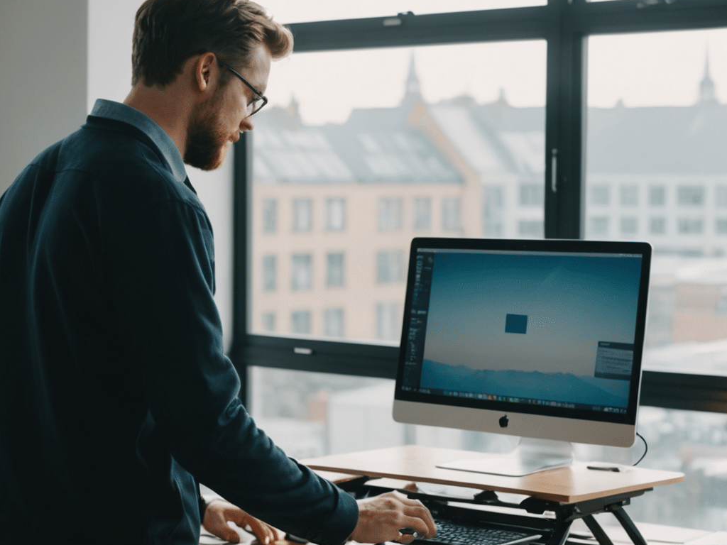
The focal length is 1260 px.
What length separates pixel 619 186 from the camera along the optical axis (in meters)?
3.08

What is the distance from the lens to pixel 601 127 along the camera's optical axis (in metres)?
3.11

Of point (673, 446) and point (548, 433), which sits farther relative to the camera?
point (673, 446)

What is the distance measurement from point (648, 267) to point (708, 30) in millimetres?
943

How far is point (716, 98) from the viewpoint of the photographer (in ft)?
9.57

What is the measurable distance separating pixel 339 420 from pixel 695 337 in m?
1.15

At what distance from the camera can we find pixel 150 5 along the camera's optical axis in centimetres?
172

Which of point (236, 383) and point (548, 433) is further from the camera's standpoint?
point (548, 433)

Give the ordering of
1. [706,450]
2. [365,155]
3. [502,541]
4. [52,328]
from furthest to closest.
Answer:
[365,155]
[706,450]
[502,541]
[52,328]

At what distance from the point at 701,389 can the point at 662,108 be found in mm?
679

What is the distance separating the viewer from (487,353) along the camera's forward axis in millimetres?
2404

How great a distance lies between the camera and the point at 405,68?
11.5 feet

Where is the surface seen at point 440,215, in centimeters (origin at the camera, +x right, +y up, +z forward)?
(21, 15, 340)

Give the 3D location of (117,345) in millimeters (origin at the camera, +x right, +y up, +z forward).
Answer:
(-303, -91, 1575)

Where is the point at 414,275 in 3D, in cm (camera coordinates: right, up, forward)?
(10, -1, 253)

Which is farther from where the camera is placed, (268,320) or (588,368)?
(268,320)

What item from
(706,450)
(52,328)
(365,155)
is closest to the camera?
(52,328)

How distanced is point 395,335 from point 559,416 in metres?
1.27

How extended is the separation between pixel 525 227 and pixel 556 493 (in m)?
1.28

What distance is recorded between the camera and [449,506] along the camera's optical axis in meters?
2.32

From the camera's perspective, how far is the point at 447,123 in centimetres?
341

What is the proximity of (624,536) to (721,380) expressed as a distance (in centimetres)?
53

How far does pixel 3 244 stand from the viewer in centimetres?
169
